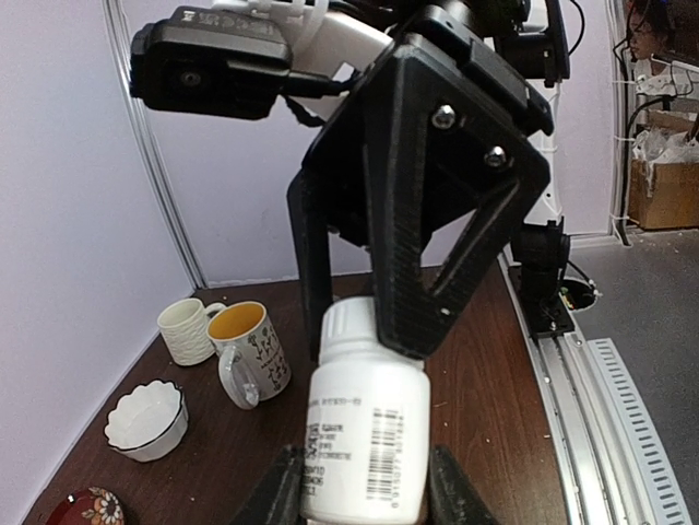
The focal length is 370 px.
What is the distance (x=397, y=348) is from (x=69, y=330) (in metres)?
0.681

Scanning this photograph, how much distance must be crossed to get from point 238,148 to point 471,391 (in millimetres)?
652

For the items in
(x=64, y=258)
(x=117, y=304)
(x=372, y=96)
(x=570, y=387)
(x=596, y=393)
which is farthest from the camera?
(x=117, y=304)

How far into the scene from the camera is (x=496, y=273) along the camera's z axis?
65.5 centimetres

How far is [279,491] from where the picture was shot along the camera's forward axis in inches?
2.63

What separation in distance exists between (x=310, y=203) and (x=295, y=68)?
5.3 centimetres

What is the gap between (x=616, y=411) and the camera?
0.339 m

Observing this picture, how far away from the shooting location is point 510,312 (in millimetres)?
551

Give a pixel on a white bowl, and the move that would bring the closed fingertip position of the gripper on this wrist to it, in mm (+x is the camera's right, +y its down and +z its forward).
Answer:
(145, 418), offset (-329, 168, 376)

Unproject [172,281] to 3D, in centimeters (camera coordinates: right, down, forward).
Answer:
(-45.7, 1.9, 81.7)

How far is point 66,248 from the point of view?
1.719ft

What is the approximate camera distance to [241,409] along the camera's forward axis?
1.580ft

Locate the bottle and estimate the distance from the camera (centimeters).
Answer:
(366, 438), 7.5 centimeters

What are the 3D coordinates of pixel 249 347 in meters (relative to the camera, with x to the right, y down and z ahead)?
(-0.138, 0.092, 0.442)

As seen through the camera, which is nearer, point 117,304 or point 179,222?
point 117,304

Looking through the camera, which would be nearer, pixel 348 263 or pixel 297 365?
pixel 297 365

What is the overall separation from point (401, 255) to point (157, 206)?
87.4 cm

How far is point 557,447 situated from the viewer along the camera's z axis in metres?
0.329

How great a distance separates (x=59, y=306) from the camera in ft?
1.632
